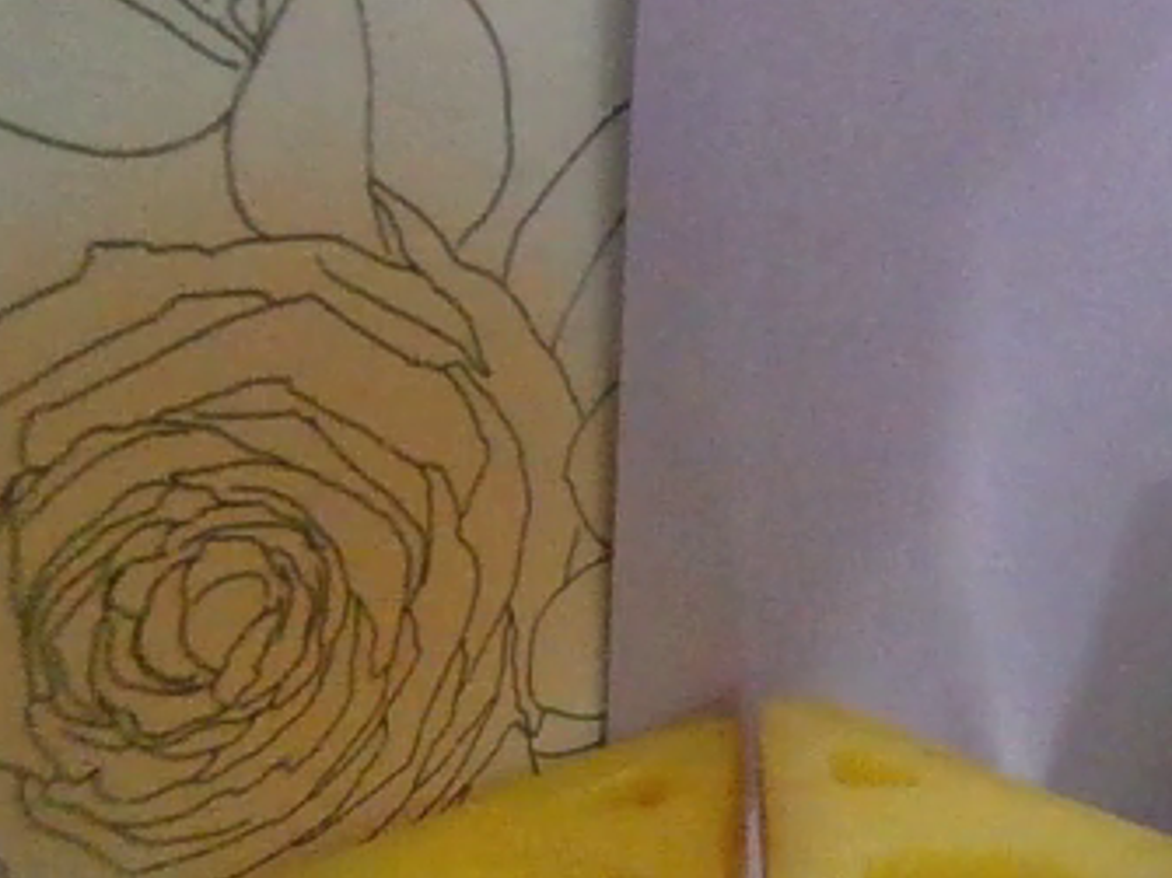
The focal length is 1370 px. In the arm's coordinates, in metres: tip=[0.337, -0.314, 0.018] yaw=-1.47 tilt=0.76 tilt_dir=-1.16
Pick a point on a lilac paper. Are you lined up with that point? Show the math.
Lilac paper: pixel (1009, 166)
Spot straight below the gripper: (735, 761)
Error right in the image ≈ 0.025 m
Error up in the image ≈ 0.039 m
Image right, in the arm's axes = (cos(yaw), sin(yaw)) = (cos(-1.47), sin(-1.47)) = (0.101, -0.995)
Image up, in the arm's axes = (-sin(yaw), cos(yaw)) = (0.995, 0.101)
Move = error right × image right + error up × image up = 0.025 × (0.101, -0.995) + 0.039 × (0.995, 0.101) = (0.041, -0.021) m
Goal = tip + move = (0.337, -0.314) + (0.041, -0.021) = (0.378, -0.335) m
Distance to move = √(0.041² + (-0.021)²) = 0.046 m
Lined up (within 0.02 m)? 0.046 ≥ 0.02, so no
